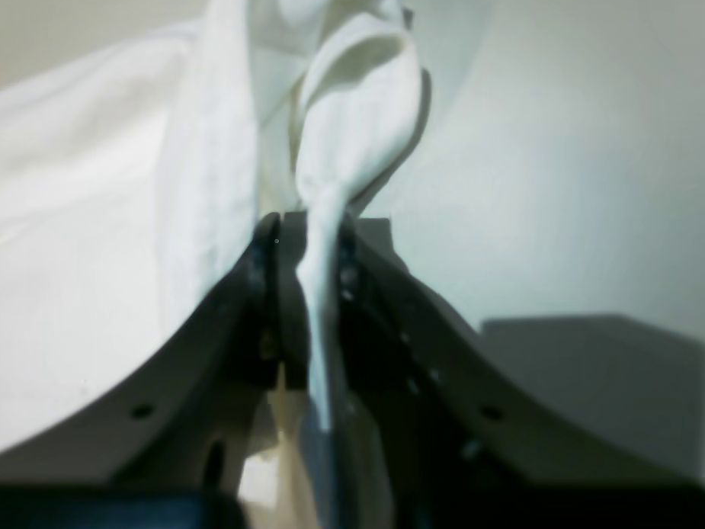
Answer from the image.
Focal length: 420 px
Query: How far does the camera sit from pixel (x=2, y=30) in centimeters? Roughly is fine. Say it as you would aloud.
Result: Twenty centimetres.
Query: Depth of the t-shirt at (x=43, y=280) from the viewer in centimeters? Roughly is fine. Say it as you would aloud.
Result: Eighteen centimetres.
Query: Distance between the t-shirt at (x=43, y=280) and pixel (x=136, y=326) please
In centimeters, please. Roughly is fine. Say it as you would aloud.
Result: Six centimetres.
